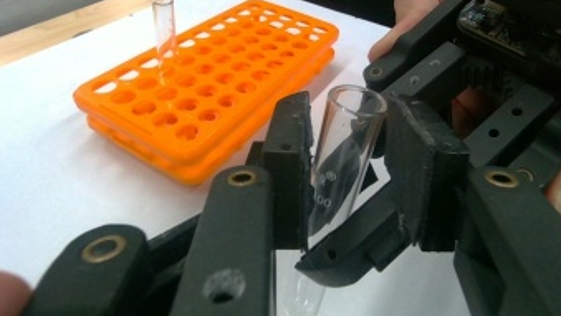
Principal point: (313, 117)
Give the 3D coordinates of the test tube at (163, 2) relative to the camera origin, in mm, with the axis convention x right, y up, z backward.
Answer:
(-110, 85, -263)
